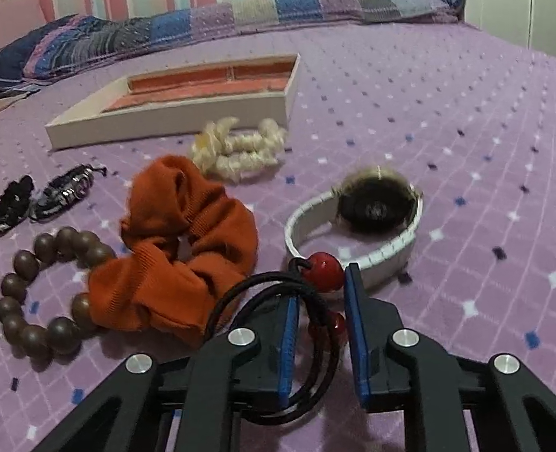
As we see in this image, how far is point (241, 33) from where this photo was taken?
3.473 ft

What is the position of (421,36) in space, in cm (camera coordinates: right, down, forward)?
(40.3, -54.3, 78.1)

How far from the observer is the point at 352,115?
1.098 feet

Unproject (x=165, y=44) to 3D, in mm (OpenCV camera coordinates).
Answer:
(-440, -657, 1059)

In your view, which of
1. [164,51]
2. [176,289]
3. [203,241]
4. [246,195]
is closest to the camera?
[176,289]

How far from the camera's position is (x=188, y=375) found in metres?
0.073

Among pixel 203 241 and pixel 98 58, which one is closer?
pixel 203 241

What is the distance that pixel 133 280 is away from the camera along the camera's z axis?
0.127m

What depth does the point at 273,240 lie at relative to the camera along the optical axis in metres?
0.187

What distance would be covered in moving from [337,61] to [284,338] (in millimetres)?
579

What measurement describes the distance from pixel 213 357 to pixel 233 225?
0.298 feet

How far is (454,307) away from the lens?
0.135m

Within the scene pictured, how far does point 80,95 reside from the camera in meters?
0.690

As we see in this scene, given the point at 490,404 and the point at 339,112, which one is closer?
the point at 490,404

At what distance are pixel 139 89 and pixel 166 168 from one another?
1.652 ft

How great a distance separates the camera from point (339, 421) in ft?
0.371

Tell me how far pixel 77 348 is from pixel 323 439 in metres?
0.127

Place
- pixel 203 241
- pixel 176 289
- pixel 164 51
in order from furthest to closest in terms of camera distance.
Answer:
pixel 164 51 > pixel 203 241 > pixel 176 289

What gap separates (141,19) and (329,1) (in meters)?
0.846

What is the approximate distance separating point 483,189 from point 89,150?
407 millimetres

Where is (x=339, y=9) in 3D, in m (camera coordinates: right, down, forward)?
(0.215, -0.818, 1.056)

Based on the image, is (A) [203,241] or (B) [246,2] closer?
(A) [203,241]

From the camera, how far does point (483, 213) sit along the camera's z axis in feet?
0.572
